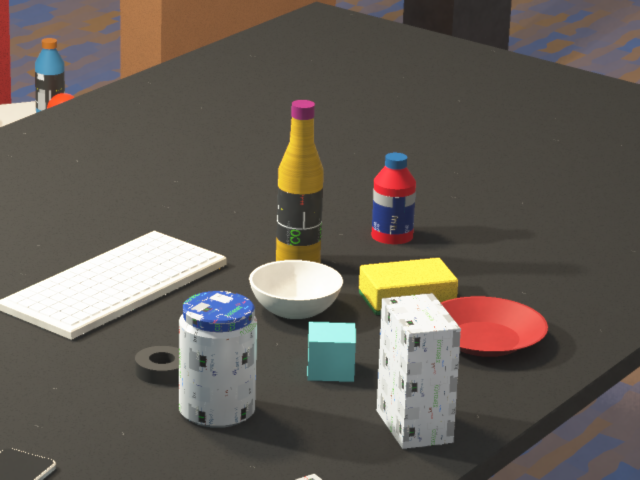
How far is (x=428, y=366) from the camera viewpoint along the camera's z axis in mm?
2548

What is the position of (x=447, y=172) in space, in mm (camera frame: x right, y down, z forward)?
(190, -101, 3358)

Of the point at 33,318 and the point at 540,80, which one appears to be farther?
the point at 540,80

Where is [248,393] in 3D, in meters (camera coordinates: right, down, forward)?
(-0.083, 0.178, 2.613)

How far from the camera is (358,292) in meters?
2.96

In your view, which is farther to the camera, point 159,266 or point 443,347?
point 159,266

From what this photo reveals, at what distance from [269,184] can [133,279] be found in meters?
0.41

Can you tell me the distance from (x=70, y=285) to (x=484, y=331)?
53.9 centimetres

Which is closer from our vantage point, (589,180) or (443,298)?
(443,298)

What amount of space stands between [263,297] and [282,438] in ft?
0.99

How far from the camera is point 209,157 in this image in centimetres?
338.1

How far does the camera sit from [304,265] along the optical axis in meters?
2.94

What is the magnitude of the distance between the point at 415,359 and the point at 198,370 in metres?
0.25

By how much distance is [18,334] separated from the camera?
2.82 meters

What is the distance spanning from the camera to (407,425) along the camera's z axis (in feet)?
8.44

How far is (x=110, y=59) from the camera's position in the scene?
6.50m

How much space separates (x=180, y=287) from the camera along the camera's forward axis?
2.96 m
